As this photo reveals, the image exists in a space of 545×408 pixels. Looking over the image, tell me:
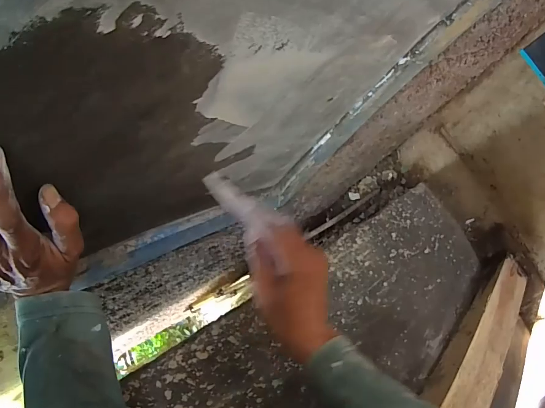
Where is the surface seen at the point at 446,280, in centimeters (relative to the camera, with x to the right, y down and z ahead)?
(37.3, 16.8, 74.9)

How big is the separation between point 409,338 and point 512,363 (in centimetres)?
35.4

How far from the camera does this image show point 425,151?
36.79 inches

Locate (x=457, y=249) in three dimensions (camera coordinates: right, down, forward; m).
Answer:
(0.456, 0.113, 0.859)

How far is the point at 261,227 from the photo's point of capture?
0.373m

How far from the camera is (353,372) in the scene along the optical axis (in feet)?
1.095

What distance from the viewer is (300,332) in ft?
1.145

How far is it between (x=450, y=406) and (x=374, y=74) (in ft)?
1.546

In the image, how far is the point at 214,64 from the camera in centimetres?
24.9

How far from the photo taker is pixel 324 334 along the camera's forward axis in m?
0.355

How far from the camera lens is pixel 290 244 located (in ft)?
1.155

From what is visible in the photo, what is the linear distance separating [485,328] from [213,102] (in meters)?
0.608

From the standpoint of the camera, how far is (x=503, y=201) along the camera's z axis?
0.832 meters

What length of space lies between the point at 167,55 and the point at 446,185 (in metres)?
0.877

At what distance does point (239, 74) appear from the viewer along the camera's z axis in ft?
0.905

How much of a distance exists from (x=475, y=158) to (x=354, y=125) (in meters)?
0.492

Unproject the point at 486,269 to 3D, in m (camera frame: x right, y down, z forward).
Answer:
(0.527, 0.164, 0.829)
